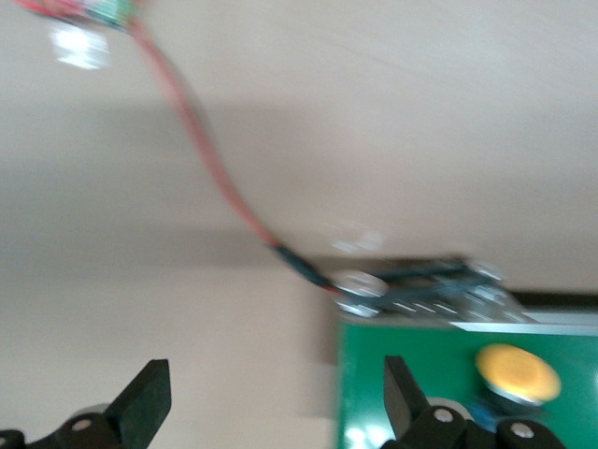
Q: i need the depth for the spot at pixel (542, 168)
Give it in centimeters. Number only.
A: 27.5
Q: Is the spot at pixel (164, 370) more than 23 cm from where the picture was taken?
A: No
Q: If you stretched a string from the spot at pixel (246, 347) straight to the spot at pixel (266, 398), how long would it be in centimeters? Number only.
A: 6.7
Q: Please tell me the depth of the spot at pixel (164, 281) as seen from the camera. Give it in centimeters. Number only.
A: 32.1
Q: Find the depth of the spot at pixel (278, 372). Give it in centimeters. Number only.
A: 35.5
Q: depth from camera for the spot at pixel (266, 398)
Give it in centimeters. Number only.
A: 36.9
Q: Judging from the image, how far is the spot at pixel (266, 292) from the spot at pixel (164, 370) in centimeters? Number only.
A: 17.8
